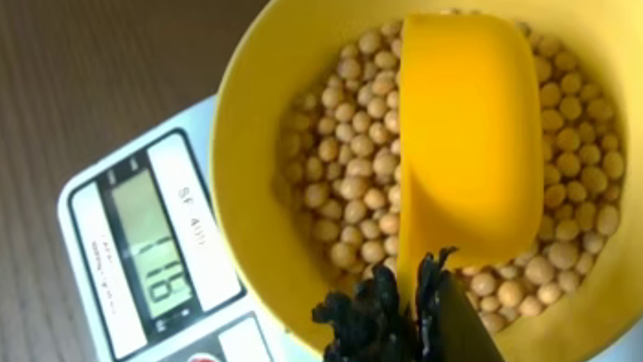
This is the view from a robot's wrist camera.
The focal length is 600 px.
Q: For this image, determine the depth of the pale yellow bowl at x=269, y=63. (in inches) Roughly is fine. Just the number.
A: 7
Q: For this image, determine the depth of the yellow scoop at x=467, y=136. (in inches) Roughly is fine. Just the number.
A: 5
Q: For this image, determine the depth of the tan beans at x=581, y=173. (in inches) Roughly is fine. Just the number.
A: 7
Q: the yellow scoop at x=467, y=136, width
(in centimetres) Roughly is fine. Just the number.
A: 3
